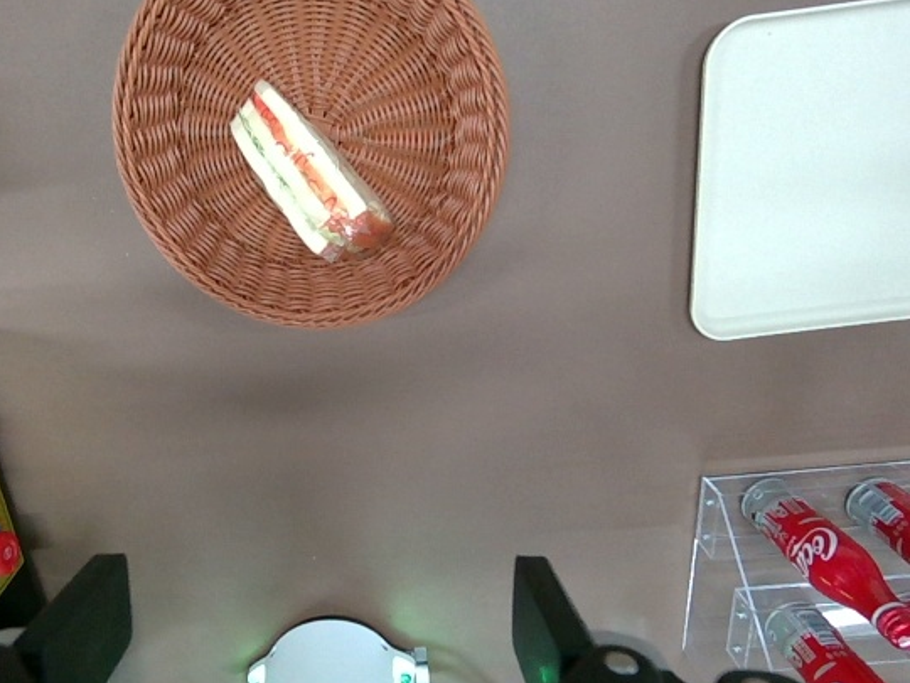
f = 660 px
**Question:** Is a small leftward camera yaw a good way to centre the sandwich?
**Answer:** yes

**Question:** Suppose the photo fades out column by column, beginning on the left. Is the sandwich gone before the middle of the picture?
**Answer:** yes

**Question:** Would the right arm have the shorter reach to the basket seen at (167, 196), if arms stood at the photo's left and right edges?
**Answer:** no

